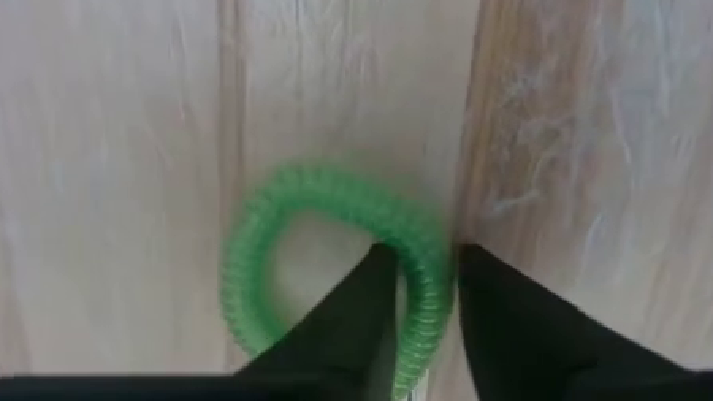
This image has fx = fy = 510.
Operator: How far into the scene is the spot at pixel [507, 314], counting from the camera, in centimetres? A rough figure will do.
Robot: Estimated at 8 centimetres.
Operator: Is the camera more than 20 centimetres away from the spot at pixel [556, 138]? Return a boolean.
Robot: false
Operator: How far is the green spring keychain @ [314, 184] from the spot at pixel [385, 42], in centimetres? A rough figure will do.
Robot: It comes to 3 centimetres.
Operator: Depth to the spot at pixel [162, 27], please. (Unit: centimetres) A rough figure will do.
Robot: I'd estimate 8 centimetres.
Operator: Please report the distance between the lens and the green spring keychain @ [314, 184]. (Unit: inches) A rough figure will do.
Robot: 3 inches from the camera.
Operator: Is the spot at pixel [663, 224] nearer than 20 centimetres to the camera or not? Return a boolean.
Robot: true
